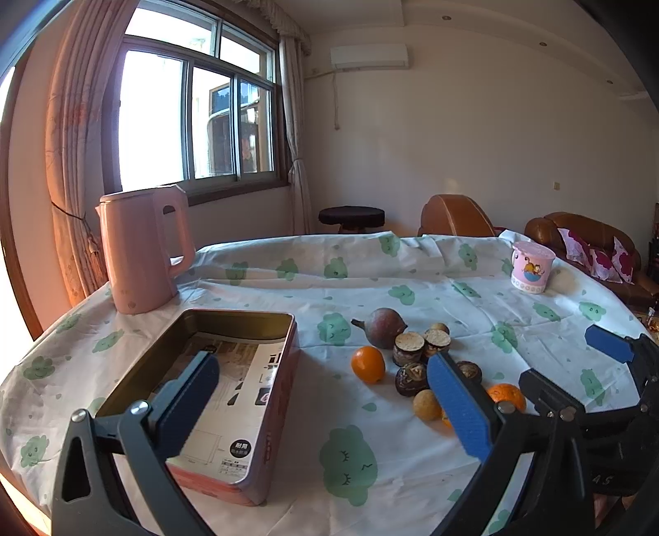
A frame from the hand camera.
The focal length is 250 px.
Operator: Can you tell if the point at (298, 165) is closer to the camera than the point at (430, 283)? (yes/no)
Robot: No.
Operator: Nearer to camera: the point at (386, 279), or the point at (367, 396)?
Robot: The point at (367, 396) is nearer.
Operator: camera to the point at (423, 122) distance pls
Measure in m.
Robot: About 1.980 m.
